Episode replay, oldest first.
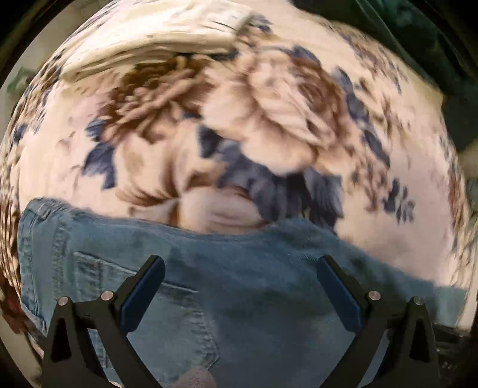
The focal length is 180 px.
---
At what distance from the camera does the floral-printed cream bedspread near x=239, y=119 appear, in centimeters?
approx. 16.5 centimetres
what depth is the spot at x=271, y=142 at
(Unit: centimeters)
approx. 16.4 centimetres
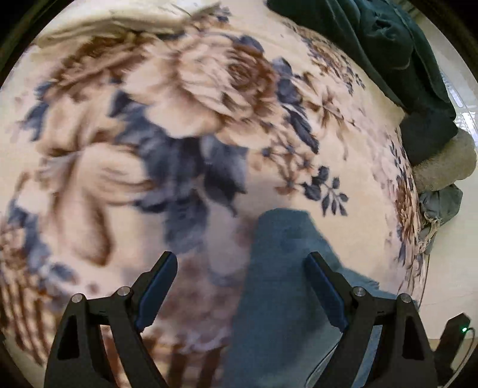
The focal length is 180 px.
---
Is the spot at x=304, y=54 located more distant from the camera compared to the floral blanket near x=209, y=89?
yes
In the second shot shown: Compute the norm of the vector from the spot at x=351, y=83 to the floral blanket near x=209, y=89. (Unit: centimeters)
approx. 29.9 centimetres
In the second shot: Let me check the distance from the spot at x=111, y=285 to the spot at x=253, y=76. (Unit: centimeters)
approx. 26.1 centimetres
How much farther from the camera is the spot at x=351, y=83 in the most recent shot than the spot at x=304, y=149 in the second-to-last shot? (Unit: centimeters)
9.2 centimetres
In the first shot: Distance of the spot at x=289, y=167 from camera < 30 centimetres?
yes
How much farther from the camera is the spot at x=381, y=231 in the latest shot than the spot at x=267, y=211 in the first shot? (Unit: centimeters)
6.3 centimetres
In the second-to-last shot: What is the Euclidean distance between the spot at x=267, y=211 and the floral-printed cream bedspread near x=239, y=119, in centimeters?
approx. 9.1 centimetres
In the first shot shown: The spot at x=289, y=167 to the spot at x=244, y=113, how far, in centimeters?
approx. 6.9 centimetres
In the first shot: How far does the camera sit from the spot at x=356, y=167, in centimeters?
approx. 16.7 centimetres
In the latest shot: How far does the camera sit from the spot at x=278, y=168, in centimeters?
approx. 17.3 centimetres
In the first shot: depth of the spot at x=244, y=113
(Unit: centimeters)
approx. 16.6 centimetres
